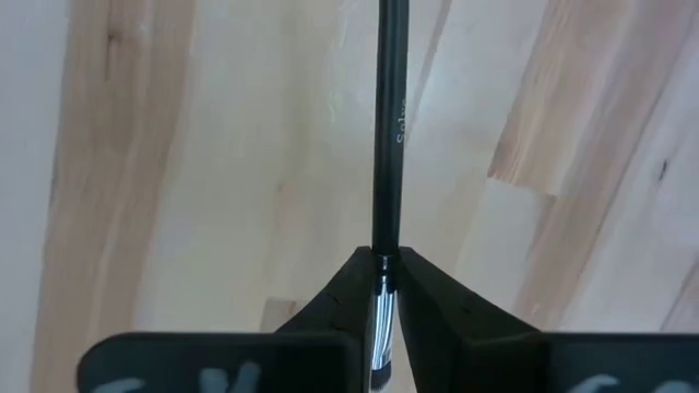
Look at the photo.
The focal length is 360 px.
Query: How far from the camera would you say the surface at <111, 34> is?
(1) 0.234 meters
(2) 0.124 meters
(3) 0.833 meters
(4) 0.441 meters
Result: 2
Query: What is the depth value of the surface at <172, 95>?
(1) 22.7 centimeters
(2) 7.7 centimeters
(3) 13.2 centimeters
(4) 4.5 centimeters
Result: 3
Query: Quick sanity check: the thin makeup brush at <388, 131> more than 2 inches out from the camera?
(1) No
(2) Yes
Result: 2
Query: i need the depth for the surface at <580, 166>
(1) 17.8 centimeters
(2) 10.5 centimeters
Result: 1
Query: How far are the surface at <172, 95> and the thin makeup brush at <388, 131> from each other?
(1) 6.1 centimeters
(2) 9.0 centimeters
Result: 2
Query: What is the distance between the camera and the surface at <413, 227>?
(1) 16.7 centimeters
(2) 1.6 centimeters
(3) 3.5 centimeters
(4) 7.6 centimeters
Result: 1
